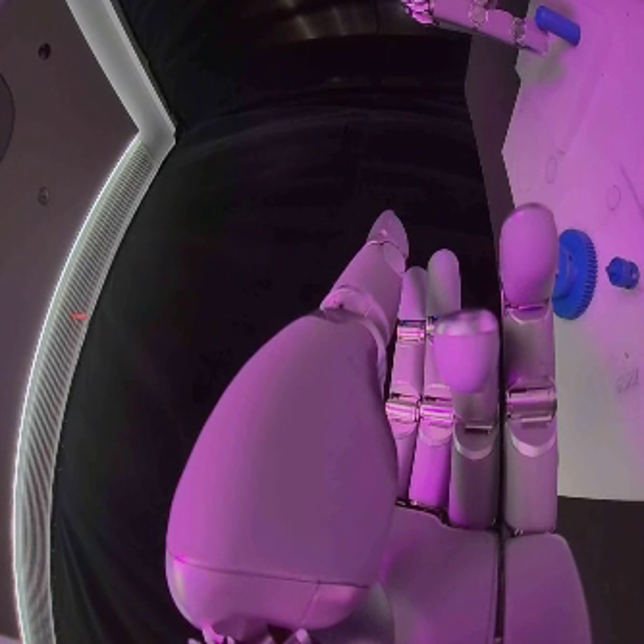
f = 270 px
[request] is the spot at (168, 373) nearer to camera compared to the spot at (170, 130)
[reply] yes
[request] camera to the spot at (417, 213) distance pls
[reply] Depth: 0.769 m.
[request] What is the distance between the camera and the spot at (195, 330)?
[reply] 0.888 m from the camera.
